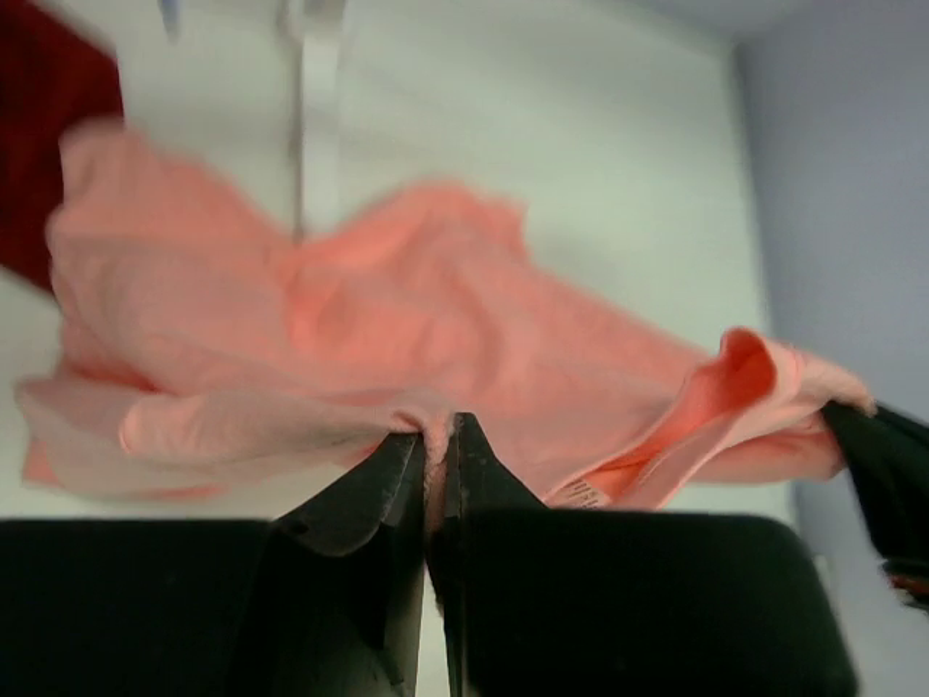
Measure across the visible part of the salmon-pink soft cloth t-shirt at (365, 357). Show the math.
Actual span ≈ 44.5 cm
Endpoints: (60, 301), (831, 443)
Apparent span = √((831 - 60)² + (443 - 301)²) = 784 px
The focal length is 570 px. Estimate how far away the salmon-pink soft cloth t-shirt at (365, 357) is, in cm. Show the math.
Depth = focal length · actual span / apparent span = 570 · 44.5 / 784 = 32.4 cm
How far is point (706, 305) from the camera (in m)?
0.676
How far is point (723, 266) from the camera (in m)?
0.703
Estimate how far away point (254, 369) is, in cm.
36.1
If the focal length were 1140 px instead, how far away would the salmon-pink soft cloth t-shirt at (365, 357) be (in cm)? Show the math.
Depth = focal length · actual span / apparent span = 1140 · 44.5 / 784 = 64.7 cm
